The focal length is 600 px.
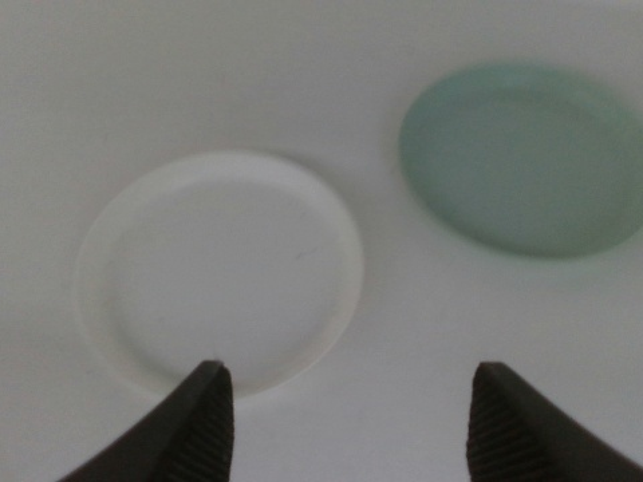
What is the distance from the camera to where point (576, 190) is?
43.4cm

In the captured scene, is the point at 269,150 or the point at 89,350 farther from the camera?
the point at 269,150

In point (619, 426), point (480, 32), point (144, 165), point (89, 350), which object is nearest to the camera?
point (619, 426)

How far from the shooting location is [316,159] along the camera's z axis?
17.96 inches

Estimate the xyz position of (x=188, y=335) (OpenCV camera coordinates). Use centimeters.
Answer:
(-8.6, 6.1, 38.9)

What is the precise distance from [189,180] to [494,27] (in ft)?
0.952

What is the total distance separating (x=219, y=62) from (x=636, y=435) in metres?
0.407

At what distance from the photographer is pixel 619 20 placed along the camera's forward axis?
1.706 ft

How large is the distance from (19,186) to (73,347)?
0.461 feet

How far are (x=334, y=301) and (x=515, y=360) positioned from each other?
0.118m

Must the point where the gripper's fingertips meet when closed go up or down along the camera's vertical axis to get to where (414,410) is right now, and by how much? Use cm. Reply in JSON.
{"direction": "down", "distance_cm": 6.8}

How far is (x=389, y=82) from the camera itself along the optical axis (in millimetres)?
493

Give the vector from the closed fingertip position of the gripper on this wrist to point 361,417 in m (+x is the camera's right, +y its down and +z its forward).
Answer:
(0.018, 0.072, 0.242)

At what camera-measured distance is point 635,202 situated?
42.3 centimetres

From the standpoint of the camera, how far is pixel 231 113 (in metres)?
0.482

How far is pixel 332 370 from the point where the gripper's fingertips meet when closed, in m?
0.262

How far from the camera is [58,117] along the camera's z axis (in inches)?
19.01

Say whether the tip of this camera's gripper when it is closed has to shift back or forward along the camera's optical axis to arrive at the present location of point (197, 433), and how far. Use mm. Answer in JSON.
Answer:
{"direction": "back", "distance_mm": 29}

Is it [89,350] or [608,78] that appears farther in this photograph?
[608,78]

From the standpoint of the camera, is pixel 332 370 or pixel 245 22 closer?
pixel 332 370

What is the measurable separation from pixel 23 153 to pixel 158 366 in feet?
0.695

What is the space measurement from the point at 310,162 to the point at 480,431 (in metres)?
0.359

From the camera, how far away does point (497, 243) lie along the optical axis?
415 millimetres

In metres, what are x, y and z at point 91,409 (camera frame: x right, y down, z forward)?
(-0.140, 0.102, 0.368)

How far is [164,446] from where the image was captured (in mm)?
83

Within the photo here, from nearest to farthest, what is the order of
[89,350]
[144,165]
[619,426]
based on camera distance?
[619,426]
[89,350]
[144,165]

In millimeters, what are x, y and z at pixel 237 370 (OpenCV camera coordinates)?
(-52, 81, 377)
